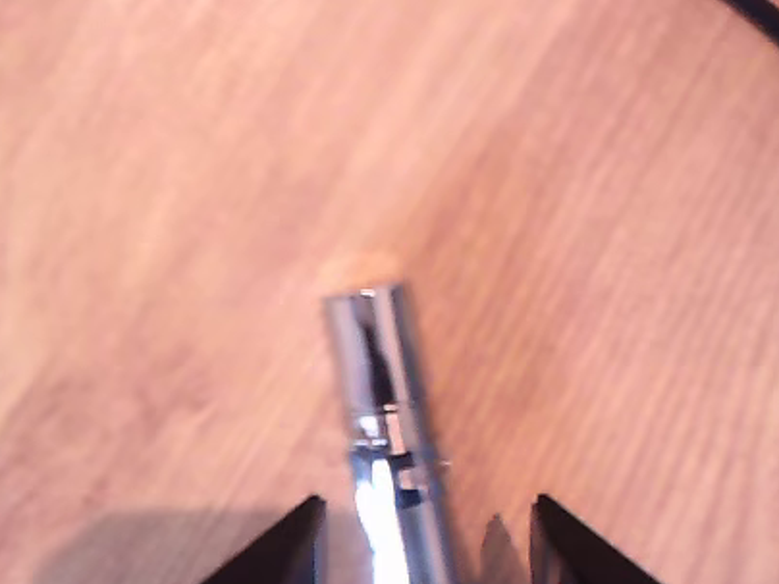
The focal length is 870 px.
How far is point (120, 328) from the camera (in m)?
0.159
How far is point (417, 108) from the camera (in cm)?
16.6
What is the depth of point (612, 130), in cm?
17.3
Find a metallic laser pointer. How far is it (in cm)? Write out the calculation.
Position in the image: (396, 478)
Opposite edges: (373, 551), (449, 538)
Size in the image = √((449 − 373)² + (551 − 538)²) = 77 px
True size ≈ 1.4 cm
Depth = focal length × true size ÷ size in the image = 870 × 1.4 ÷ 77 = 15.8 cm
